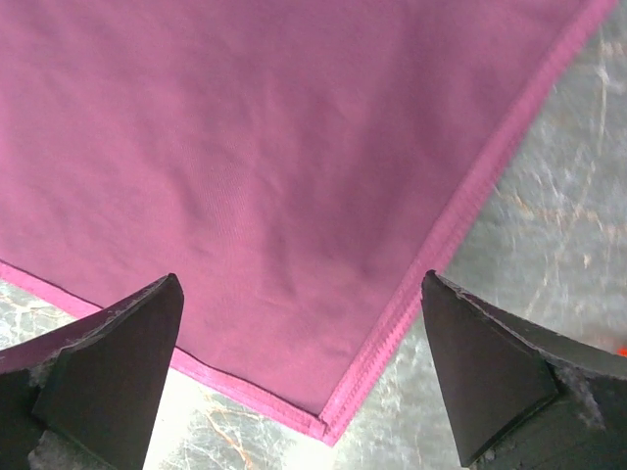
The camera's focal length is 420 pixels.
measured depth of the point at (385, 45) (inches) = 6.6
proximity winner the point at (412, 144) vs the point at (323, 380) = point at (412, 144)
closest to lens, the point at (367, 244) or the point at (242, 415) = point at (367, 244)
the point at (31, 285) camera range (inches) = 9.5
